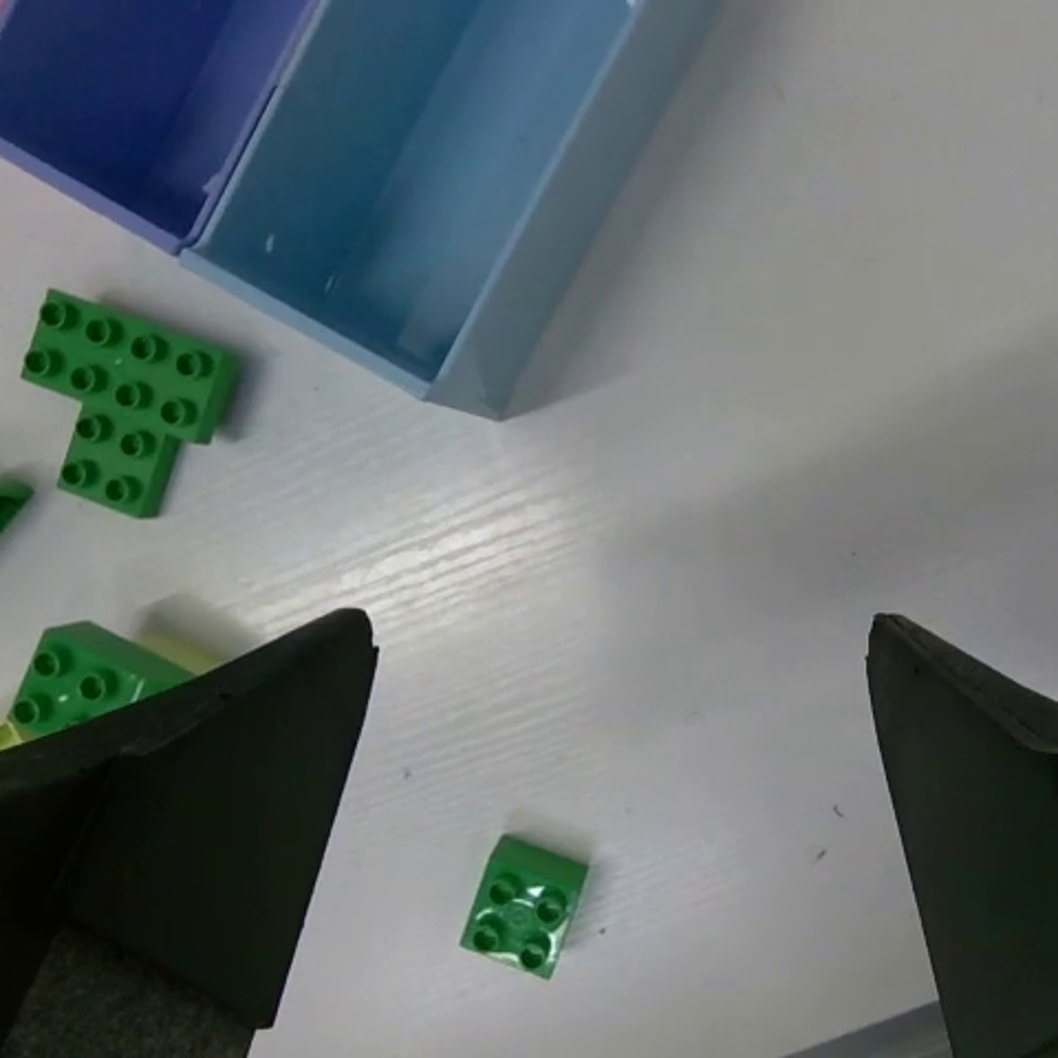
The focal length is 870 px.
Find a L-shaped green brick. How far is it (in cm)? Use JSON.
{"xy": [126, 397], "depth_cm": 27.7}
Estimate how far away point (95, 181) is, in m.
0.245
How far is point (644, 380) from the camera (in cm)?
28.4
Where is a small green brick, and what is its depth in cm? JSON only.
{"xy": [525, 904], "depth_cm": 27.5}
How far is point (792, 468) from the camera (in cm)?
28.2
